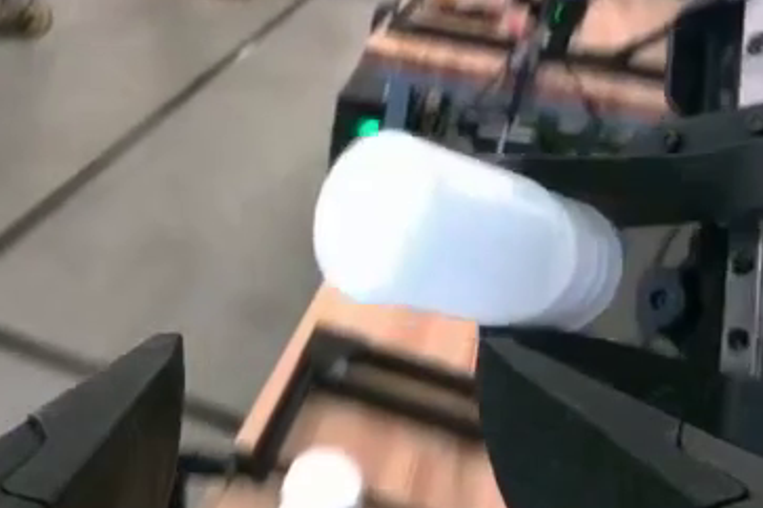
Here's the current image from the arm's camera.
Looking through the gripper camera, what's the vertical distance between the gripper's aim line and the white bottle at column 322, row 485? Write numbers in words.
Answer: down one hundred seventy-nine millimetres
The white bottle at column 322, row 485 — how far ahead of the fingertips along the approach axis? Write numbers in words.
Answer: one hundred ninety-three millimetres
